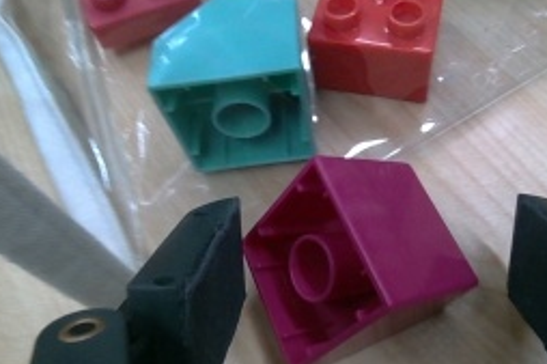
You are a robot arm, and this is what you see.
Set the gripper width for the magenta brick: how wide is it? Reply in plain English. 1.6 inches
How far off is the magenta brick from whoever took this picture? Reply in plain English. 3.1 inches from the camera.
